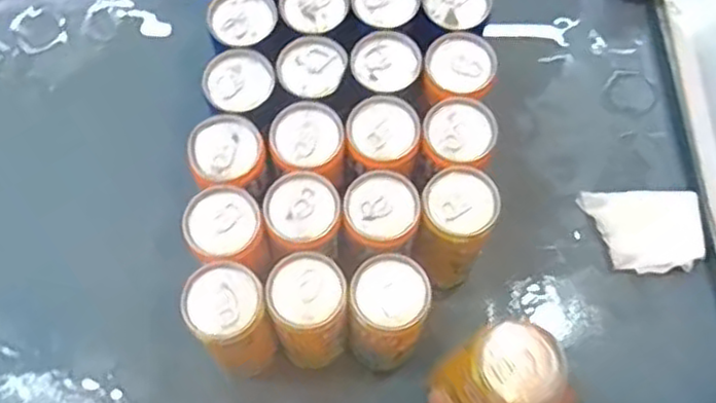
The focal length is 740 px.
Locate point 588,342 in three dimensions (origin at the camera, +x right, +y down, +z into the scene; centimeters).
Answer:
(20.6, 12.6, 66.2)

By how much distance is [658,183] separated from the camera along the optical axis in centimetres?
69.0

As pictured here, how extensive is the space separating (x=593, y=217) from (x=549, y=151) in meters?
0.077

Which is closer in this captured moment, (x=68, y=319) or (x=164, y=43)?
(x=68, y=319)

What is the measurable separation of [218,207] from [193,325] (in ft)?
0.282

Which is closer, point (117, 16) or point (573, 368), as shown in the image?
point (573, 368)

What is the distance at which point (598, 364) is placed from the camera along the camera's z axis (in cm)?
65.8

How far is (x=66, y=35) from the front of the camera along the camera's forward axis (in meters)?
0.753

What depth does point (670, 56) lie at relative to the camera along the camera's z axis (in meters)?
0.745

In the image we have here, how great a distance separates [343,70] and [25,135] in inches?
14.08

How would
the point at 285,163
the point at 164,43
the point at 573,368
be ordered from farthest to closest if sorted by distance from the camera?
1. the point at 164,43
2. the point at 573,368
3. the point at 285,163

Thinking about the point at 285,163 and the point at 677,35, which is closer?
the point at 285,163

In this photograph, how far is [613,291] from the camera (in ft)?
2.168

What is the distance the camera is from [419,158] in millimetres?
573

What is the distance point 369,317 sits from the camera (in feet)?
1.655

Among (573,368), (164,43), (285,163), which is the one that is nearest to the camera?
(285,163)

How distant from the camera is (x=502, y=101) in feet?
2.342

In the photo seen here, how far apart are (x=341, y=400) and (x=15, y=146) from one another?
1.331 ft

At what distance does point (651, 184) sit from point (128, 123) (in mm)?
504

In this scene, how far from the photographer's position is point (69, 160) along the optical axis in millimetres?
716

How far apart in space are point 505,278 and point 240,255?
10.94 inches

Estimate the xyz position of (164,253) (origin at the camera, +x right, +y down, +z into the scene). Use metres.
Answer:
(-0.178, 0.048, 0.674)

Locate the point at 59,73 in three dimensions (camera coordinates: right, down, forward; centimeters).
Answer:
(-30.4, -13.0, 74.4)
